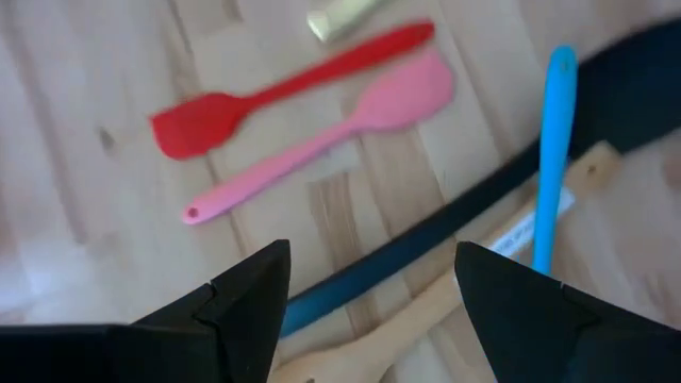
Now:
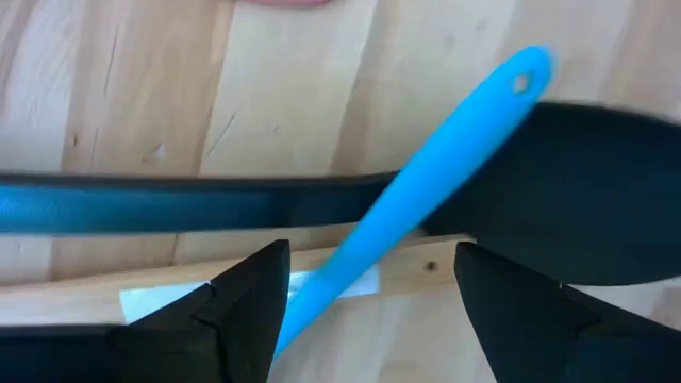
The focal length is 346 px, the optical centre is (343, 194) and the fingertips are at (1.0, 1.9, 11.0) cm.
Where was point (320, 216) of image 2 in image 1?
[514, 181]
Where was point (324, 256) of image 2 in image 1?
[537, 200]
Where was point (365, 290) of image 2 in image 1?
[568, 204]
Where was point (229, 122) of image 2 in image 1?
[444, 175]
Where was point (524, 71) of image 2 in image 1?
[563, 60]
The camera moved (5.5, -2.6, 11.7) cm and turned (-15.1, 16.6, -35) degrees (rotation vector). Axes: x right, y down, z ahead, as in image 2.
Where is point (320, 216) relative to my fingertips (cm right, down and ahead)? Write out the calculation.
In image 1: (514, 181)
Lens distortion: small
Without the rotation = (514, 181) rotated by (15.1, -16.6, 35) degrees = (413, 163)
Disparity in x = 413 − 320 = 93 px
Pixels from centre = 413 − 343 = 70 px
Depth = (focal length × move right − pixels from centre × move ahead) ÷ disparity = (346 × 5.5 − 70 × 11.7) ÷ 93 = (1903 − 819) ÷ 93 = 1084 ÷ 93 = 11.7 cm
Right of the camera = (x − centre x) × depth ÷ focal length = (320 − 343) × 11.7 ÷ 346 = -0.8 cm
Down from the camera = (y − centre y) × depth ÷ focal length = (216 − 194) × 11.7 ÷ 346 = 0.7 cm
From the fingertips = (right, down, depth) − fingertips = (-0.8, 0.7, 11.7) − (1.0, 1.9, 11.0) = (-1.8, -1.2, 0.7) cm
Would the fingertips close on that exact spot? maybe
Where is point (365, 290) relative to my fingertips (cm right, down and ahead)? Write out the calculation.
In image 1: (568, 204)
Lens distortion: small
Without the rotation = (568, 204) rotated by (15.1, -16.6, 35) degrees = (434, 205)
Disparity in y = 205 − 290 = -85 px
Pixels from centre = 205 − 194 = 11 px
Depth = (focal length × move down − pixels from centre × move ahead) ÷ disparity = (346 × (-2.6) − 11 × 11.7) ÷ (-85) = (-899.6 − 128.7) ÷ (-85) = -1028.3 ÷ (-85) = 12.1 cm
Right of the camera = (x − centre x) × depth ÷ focal length = (365 − 343) × 12.1 ÷ 346 = 0.8 cm
Down from the camera = (y − centre y) × depth ÷ focal length = (290 − 194) × 12.1 ÷ 346 = 3.4 cm
From the fingertips = (right, down, depth) − fingertips = (0.8, 3.4, 12.1) − (1.0, 1.9, 11.0) = (-0.2, 1.5, 1.1) cm
Would the fingertips close on that exact spot? maybe
